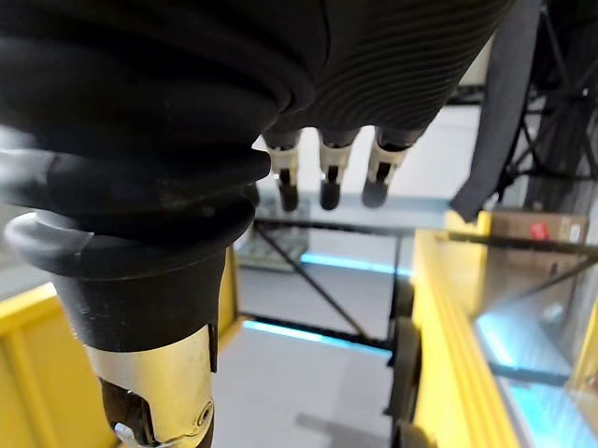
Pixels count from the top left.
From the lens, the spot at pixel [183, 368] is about 0.07 meters away.
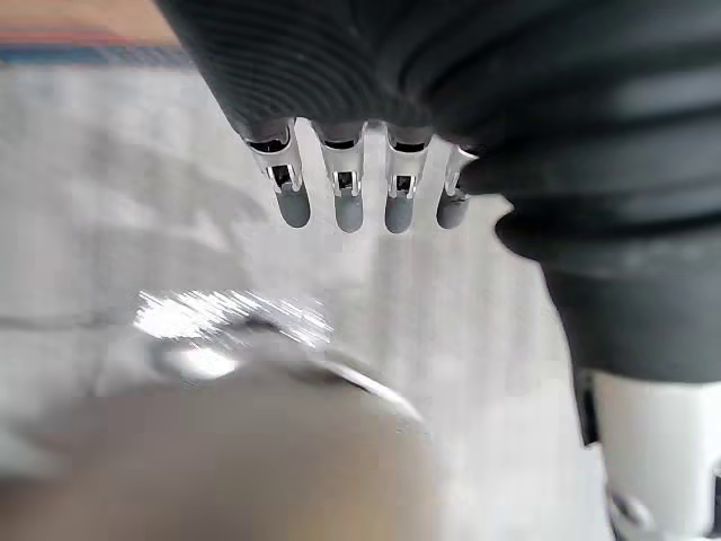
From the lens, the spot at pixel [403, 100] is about 0.07 meters away.
